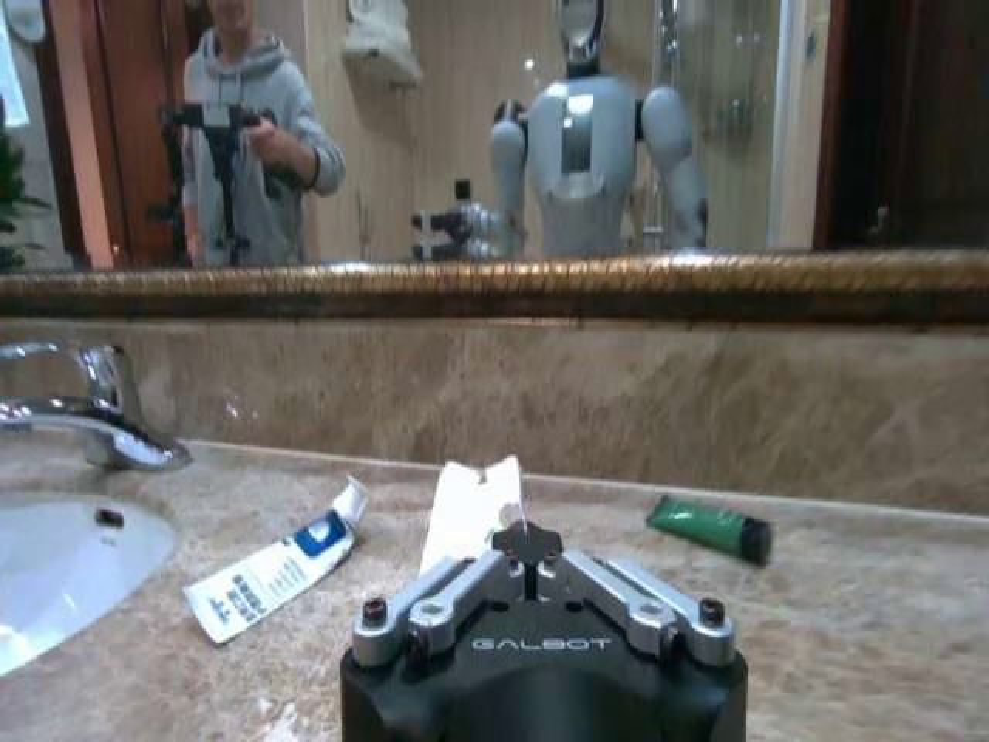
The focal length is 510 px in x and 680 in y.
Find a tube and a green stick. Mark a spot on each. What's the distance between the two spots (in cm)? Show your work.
Tube: at (278, 574), depth ≈ 39.2 cm
Green stick: at (706, 524), depth ≈ 42.1 cm
Gap across the image ≈ 34.7 cm
Depth gap = 42.1 - 39.2 = 2.9 cm
Straight-line distance = √(gap across the image² + depth gap²) = √(34.7² + 2.9²) = 34.8 cm
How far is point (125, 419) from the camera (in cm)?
59.9
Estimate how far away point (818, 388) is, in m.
0.467
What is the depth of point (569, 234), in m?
1.337
